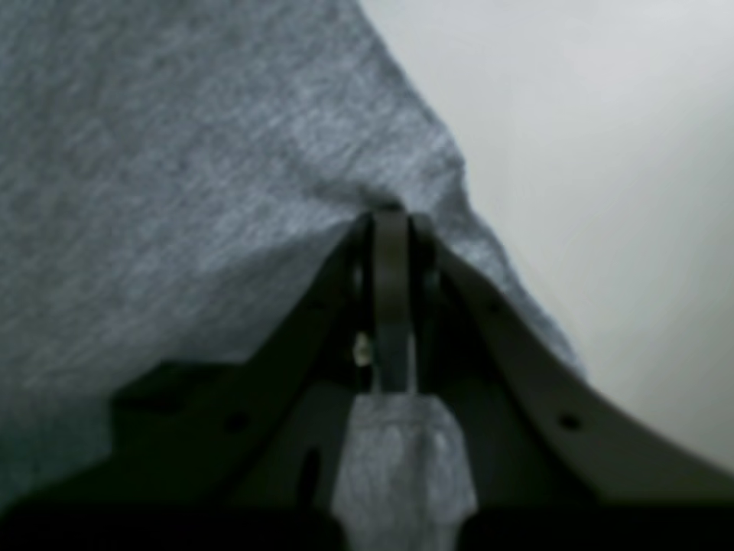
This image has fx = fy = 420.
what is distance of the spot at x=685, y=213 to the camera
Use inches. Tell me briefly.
The spot at x=685, y=213 has a depth from the camera of 4.9 inches.

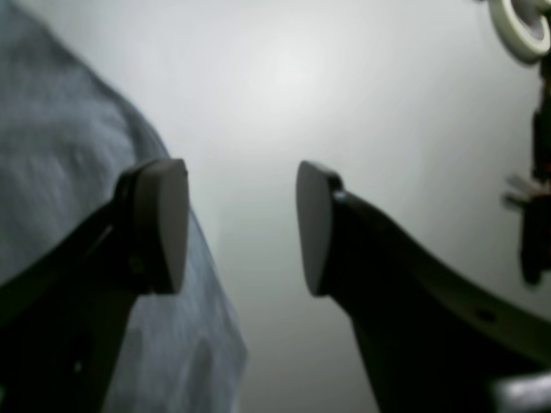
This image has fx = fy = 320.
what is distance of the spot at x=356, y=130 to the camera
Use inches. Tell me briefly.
The spot at x=356, y=130 has a depth from the camera of 12.1 inches.

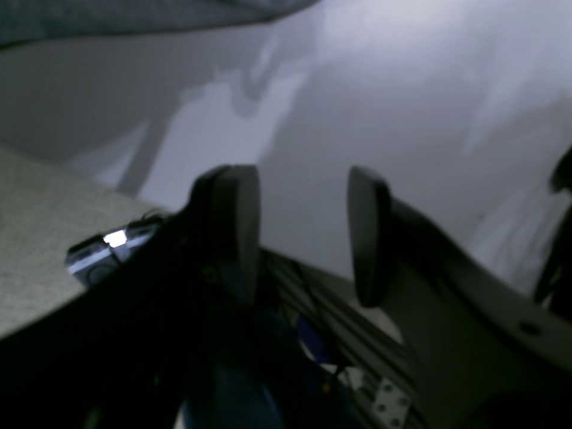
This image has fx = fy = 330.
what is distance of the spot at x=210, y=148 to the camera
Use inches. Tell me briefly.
The spot at x=210, y=148 has a depth from the camera of 8.7 inches.

